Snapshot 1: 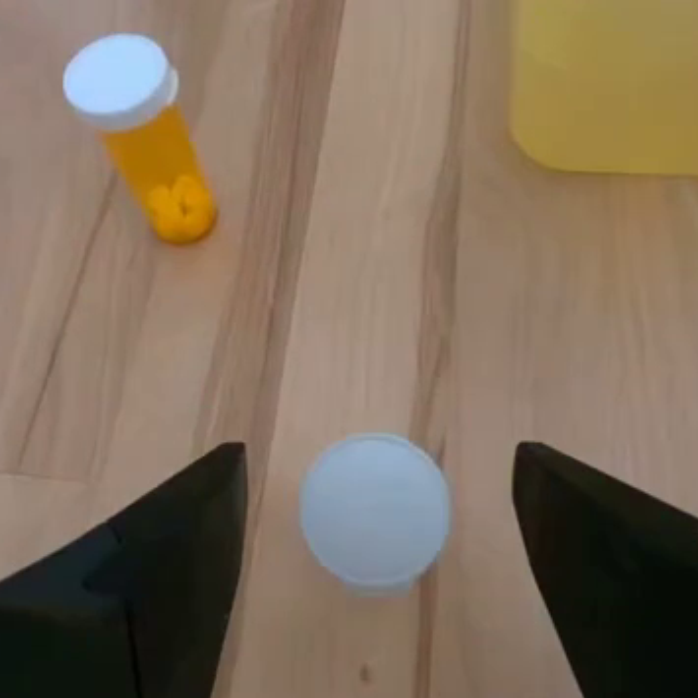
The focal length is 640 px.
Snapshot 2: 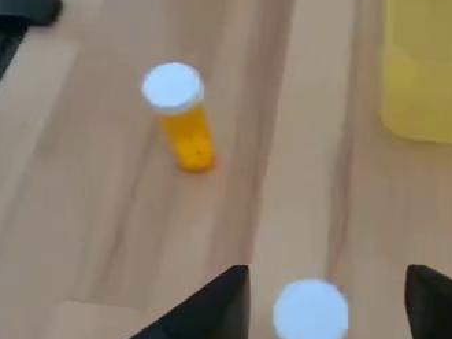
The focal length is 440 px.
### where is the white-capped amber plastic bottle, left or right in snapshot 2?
right

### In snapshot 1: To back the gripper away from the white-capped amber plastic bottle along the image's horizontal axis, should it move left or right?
right

